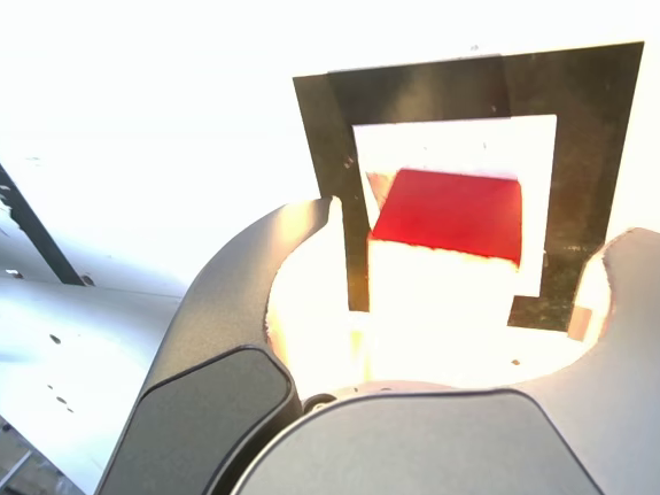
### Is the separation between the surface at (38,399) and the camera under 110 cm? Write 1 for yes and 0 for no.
1

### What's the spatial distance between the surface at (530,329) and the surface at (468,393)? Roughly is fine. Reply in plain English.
The real-world distance between the surface at (530,329) and the surface at (468,393) is approximately 13 cm.

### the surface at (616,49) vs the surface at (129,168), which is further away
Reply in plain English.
Of the surface at (616,49) and the surface at (129,168), the more distant from the viewpoint is the surface at (129,168).

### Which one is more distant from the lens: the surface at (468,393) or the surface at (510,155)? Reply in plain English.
As for the surface at (468,393) and the surface at (510,155), the farther away is the surface at (510,155).

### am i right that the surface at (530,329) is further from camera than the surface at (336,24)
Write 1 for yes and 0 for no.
1

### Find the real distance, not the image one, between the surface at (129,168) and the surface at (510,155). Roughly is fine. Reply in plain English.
The distance separating the surface at (129,168) and the surface at (510,155) is roughly 16 cm.

